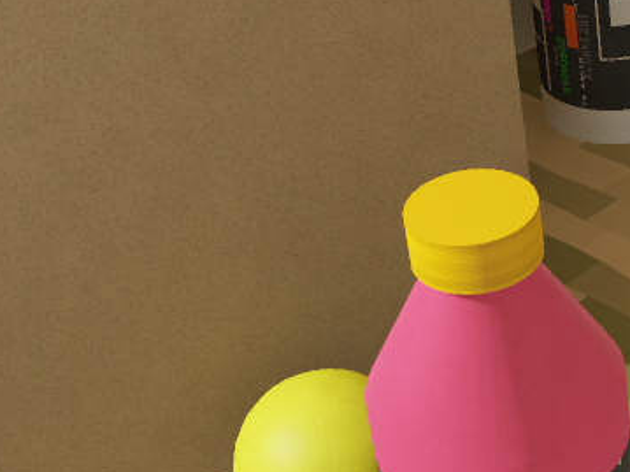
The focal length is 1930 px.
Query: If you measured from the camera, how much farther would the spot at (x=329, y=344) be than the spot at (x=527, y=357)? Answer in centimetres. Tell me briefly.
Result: It's 17.0 centimetres deeper.
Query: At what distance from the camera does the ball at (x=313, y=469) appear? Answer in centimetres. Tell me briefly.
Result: Its depth is about 53.6 centimetres.
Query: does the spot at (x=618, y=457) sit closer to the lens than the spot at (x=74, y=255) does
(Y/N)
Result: Y
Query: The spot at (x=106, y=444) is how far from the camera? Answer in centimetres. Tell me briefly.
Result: The depth is 59.7 centimetres.
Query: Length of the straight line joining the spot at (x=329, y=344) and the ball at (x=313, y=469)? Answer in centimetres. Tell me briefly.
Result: That's roughly 6.5 centimetres.
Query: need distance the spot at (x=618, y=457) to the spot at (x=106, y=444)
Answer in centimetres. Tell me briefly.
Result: Roughly 20.6 centimetres.
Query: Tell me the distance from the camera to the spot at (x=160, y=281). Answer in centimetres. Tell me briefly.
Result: 57.0 centimetres or so.
